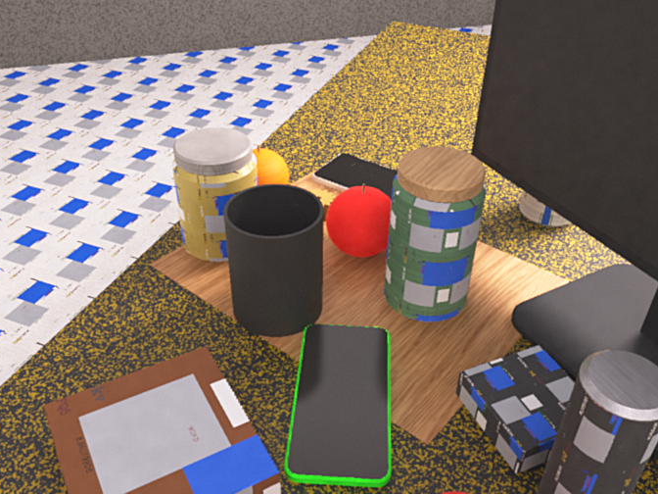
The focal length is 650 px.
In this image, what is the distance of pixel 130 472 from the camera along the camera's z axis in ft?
1.428

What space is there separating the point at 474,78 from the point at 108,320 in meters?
0.733

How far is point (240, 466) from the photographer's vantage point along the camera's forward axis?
44.0 cm

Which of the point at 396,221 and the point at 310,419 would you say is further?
the point at 396,221

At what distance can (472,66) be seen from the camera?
3.669 feet

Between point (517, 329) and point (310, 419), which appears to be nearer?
point (310, 419)

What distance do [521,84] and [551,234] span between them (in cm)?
18.7

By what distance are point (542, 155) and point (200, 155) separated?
0.320 meters

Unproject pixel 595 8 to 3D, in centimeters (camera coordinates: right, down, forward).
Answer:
(21.2, -18.9, 51.4)

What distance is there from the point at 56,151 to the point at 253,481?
2118 mm

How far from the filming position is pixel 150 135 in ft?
7.859

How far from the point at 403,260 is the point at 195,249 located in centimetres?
21.9

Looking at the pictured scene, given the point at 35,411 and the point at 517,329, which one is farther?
the point at 517,329

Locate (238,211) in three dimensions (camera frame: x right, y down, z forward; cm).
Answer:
(-7.9, -3.1, 57.7)

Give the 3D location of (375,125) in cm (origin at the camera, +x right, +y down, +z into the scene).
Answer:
(6.6, -17.1, 92.6)

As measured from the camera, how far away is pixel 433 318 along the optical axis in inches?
23.18

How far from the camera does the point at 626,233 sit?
549 mm

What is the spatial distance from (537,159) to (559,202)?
1.84 inches

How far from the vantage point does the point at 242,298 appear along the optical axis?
56.8cm

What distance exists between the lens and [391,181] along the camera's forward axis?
78.5cm

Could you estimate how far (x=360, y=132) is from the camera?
908mm
